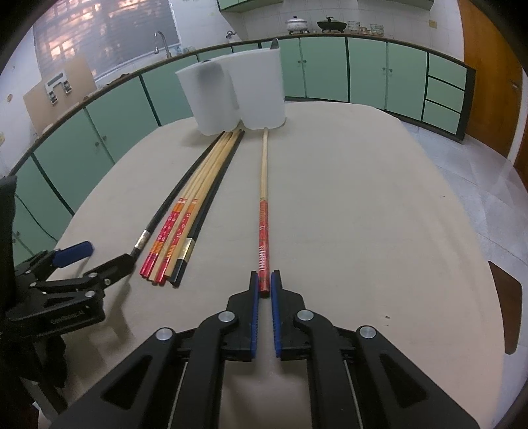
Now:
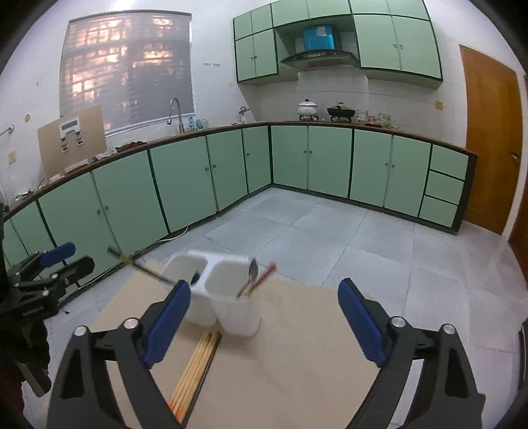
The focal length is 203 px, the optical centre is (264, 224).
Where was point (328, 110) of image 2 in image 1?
[318, 23]
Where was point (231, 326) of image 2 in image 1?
[255, 110]
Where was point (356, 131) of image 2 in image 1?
[350, 39]
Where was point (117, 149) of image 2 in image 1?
[108, 84]
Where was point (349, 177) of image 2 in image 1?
[347, 82]
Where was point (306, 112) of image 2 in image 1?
[295, 27]
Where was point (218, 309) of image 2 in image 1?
[242, 79]
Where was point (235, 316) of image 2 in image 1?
[261, 83]
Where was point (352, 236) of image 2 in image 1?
hidden
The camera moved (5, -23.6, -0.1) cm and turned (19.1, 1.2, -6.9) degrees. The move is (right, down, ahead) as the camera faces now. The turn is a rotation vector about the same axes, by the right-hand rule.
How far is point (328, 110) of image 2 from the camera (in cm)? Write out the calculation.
In image 1: (318, 23)
Lens distortion: too large to triangulate
Depth ≈ 177.2 cm
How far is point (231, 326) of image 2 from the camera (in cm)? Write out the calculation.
In image 1: (255, 110)
Lens distortion: too large to triangulate
Depth ≈ 29.7 cm
